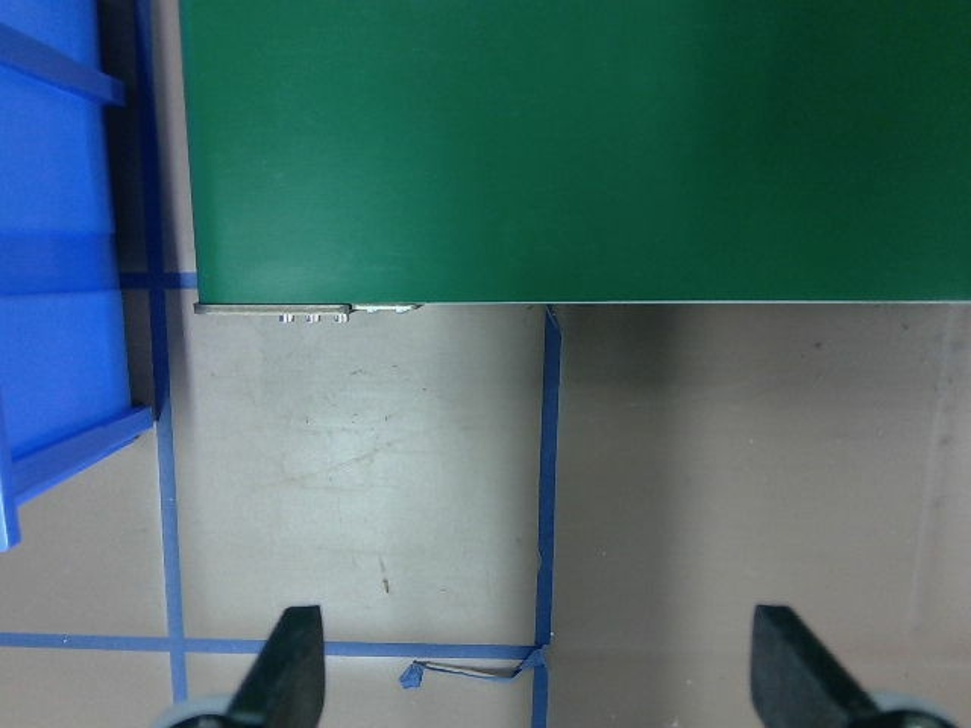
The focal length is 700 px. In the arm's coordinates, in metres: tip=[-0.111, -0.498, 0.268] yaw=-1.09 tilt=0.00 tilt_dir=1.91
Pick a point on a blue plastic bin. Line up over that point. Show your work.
Blue plastic bin: at (69, 413)
Going straight down, the gripper lands at: (515, 409)
Offset right in the image ≈ -0.233 m
Offset up in the image ≈ 0.013 m
Image right, in the arm's axes = (cos(yaw), sin(yaw)) = (cos(-1.09), sin(-1.09)) = (0.462, -0.887)
Image up, in the arm's axes = (-sin(yaw), cos(yaw)) = (0.887, 0.462)
Move = offset right × image right + offset up × image up = -0.233 × (0.462, -0.887) + 0.013 × (0.887, 0.462) = (-0.096, 0.213) m
New position = tip + move = (-0.111, -0.498) + (-0.096, 0.213) = (-0.207, -0.285) m
Distance to move = √((-0.096)² + 0.213²) = 0.234 m
Lined up to begin with (within 0.02 m)? 0.234 ≥ 0.02, so no
